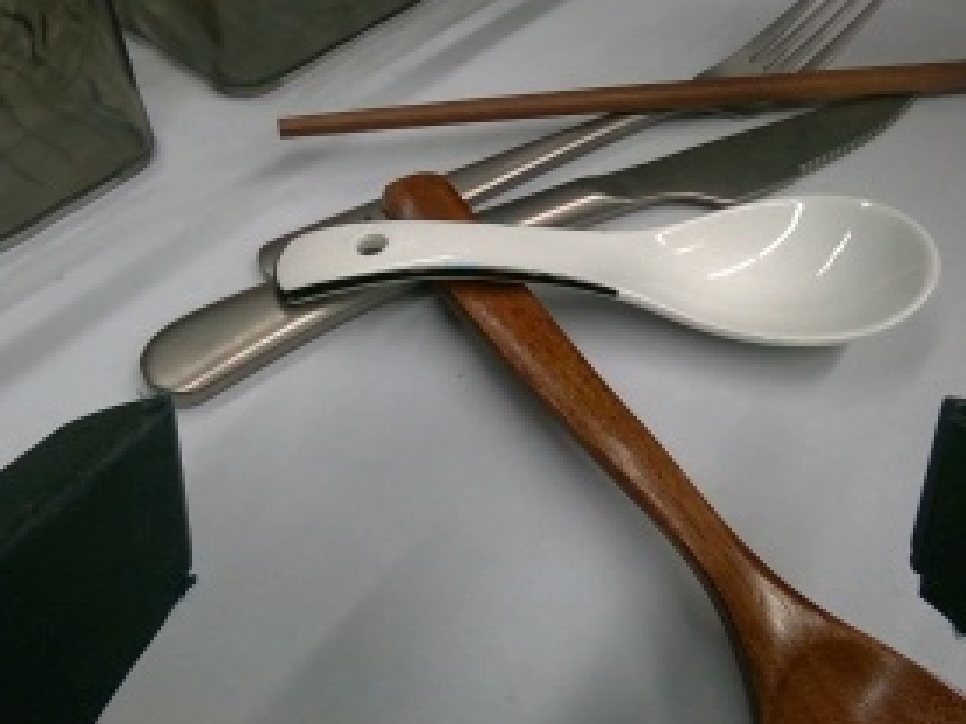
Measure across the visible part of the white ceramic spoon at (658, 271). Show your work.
Physical size ≈ 13.4 cm
Edges: (274, 271), (939, 271)
Size in pixels = 939 - 274 = 665 px
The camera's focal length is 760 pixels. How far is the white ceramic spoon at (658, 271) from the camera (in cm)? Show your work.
Depth = focal length × physical size / size in pixels = 760 × 13.4 / 665 = 15.3 cm
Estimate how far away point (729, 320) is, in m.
0.15
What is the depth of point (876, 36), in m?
0.25
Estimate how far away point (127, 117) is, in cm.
17.3
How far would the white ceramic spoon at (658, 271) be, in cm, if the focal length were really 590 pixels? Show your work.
Depth = focal length × physical size / size in pixels = 590 × 13.4 / 665 = 11.9 cm
